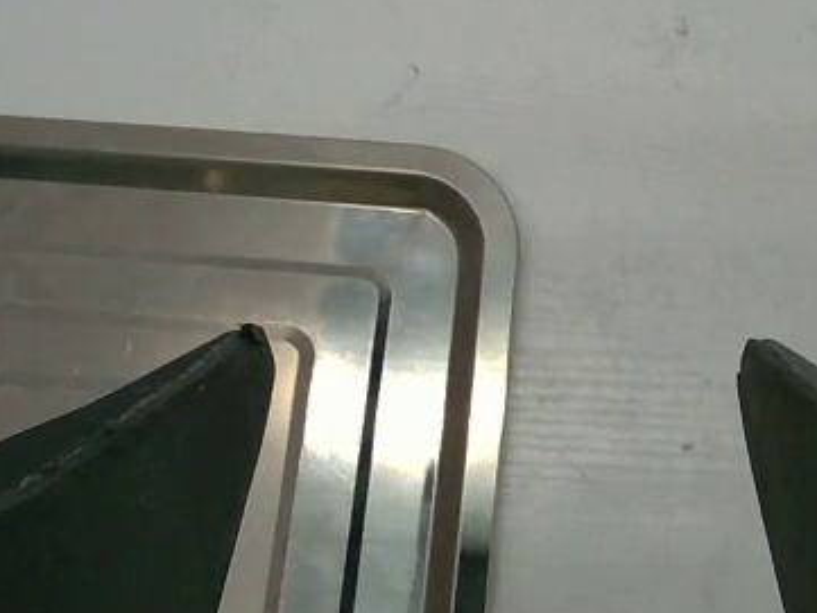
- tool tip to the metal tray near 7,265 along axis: 3.9 in
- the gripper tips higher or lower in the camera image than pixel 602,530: higher
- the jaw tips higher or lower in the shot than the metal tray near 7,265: lower
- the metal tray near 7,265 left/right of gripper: left
